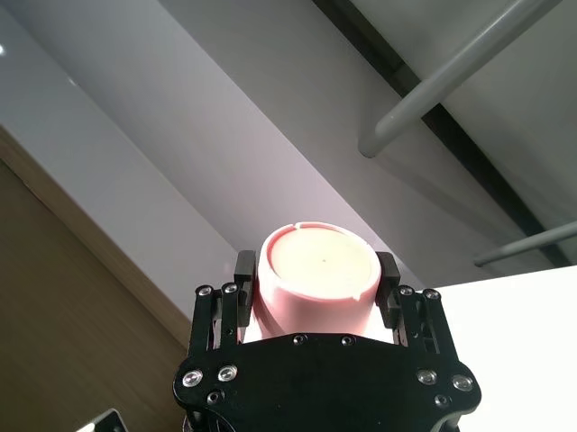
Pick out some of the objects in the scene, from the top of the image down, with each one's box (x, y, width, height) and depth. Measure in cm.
1. grey metal pipe: [359, 0, 203, 158]; 46.4 cm
2. brown wooden door: [0, 160, 186, 272]; 88.2 cm
3. grey metal pipe: [473, 221, 104, 45]; 62.3 cm

